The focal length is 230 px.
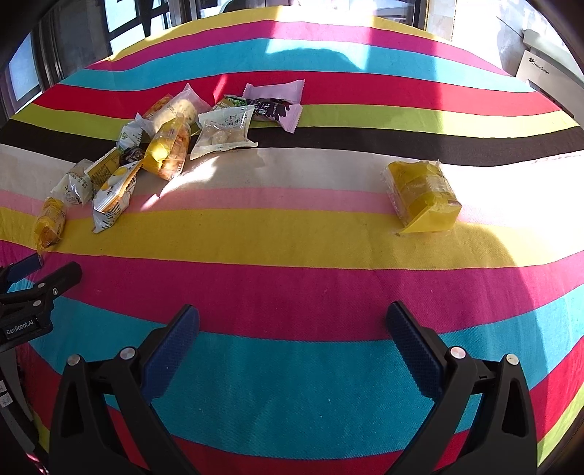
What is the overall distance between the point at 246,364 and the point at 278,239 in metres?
0.078

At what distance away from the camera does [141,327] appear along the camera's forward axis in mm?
107

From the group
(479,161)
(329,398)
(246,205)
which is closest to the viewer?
(329,398)

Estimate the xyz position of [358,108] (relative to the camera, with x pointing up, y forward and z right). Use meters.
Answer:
(0.164, 0.232, 0.079)

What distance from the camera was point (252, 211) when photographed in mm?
158

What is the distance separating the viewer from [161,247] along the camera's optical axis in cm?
14.1

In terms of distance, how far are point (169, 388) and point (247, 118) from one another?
9.39 inches

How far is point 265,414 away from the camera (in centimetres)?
8.4

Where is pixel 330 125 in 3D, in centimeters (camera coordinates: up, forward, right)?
(13.2, 22.8, 4.1)

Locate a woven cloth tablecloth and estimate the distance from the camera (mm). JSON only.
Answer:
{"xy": [292, 238], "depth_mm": 143}

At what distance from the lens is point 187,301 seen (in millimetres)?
118

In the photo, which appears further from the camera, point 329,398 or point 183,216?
point 183,216

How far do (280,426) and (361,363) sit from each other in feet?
0.169

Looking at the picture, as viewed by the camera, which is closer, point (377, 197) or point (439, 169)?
point (439, 169)

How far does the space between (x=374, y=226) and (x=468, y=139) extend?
0.208 m

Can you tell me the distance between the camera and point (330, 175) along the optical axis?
0.592 ft

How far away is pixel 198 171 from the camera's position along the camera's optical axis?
0.189 metres

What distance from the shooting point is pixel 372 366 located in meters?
0.097
